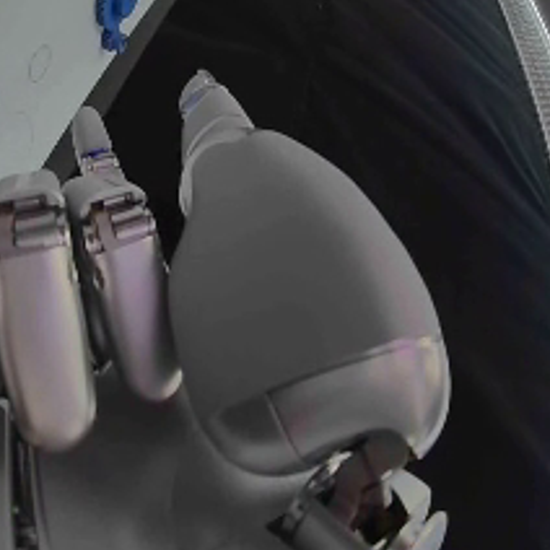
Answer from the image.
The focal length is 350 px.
- Find out if the point at (416, 6) is farther than 0.8 metres from the camera
Return a boolean.
- True
- How far away does the point at (47, 68) sit from the point where this was shot, in meters? No need to be exact.
- 0.19 metres.
- How far away from the viewer does the point at (476, 299) sit, in meters? No need to be exact.
- 0.92 metres.
- What's the depth to the point at (40, 154), in meters? No need to be exact.
- 0.23 metres.
- Please verify whether the lens is less than 3 metres from the point at (385, 40). Return a boolean.
- True
- quick check: the point at (89, 35) or the point at (470, 208) closer to cam?
- The point at (89, 35).
